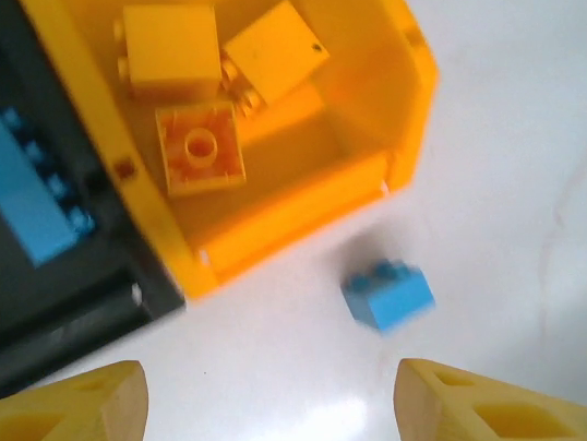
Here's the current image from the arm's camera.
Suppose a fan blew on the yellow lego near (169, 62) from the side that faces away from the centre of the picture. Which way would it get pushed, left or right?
right
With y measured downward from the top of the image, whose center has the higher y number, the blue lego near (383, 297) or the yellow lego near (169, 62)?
the blue lego
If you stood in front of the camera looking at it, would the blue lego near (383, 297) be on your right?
no
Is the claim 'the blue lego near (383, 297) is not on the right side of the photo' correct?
no
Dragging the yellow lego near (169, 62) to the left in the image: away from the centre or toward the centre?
away from the centre
